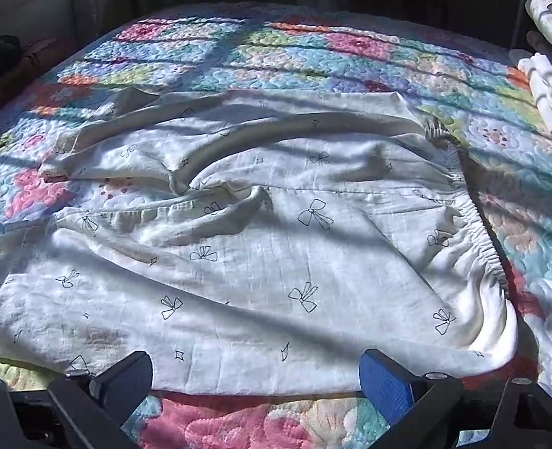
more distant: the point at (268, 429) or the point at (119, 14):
the point at (119, 14)
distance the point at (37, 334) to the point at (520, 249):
53 centimetres
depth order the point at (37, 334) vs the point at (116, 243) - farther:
the point at (116, 243)
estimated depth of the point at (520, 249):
39 centimetres
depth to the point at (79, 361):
31 centimetres
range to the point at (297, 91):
61 centimetres
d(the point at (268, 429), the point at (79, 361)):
18 centimetres
